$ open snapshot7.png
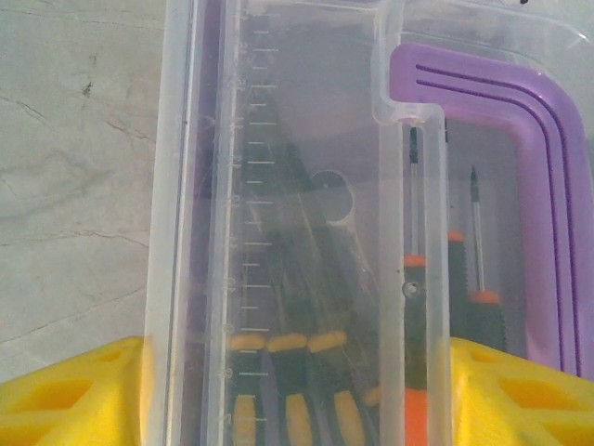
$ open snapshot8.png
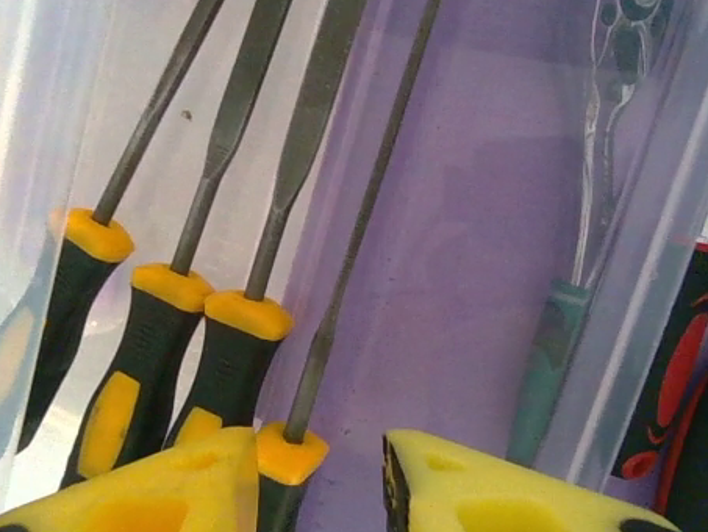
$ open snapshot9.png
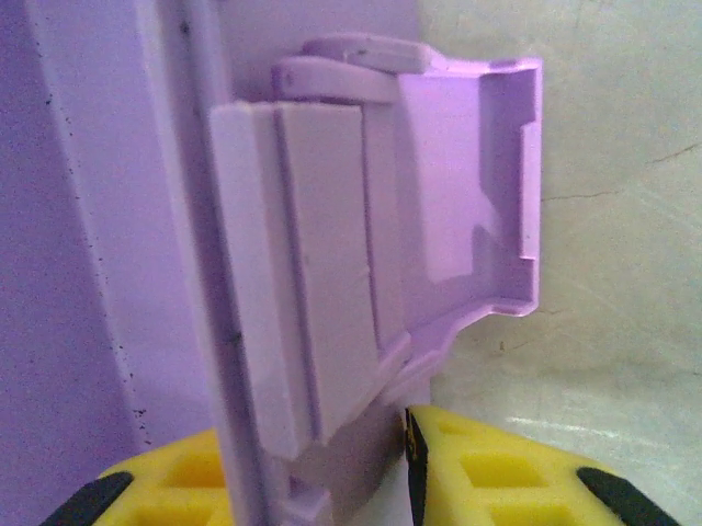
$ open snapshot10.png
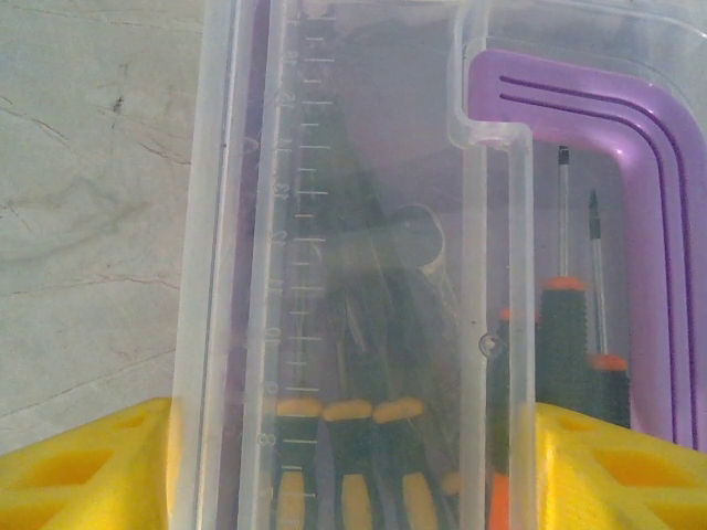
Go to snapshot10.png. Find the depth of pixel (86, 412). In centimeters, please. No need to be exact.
Somewhere near 18 cm.
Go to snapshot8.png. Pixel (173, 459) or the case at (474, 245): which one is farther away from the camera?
My answer is the case at (474, 245).
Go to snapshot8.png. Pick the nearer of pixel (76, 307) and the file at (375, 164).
Going with pixel (76, 307).
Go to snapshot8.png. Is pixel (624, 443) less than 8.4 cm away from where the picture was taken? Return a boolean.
False
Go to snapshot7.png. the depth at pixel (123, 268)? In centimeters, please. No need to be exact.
Maybe 19 cm.
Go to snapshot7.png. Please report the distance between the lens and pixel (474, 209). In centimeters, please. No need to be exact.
It's about 13 cm away.
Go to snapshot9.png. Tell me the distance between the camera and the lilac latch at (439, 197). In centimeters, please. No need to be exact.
Its depth is about 9 cm.
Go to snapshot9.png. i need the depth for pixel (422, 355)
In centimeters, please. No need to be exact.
I'd estimate 8 cm.
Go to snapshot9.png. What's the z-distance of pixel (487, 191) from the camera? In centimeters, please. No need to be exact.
It's roughly 9 cm from the lens.
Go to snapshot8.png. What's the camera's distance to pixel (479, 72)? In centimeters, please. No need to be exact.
Depth: 18 cm.
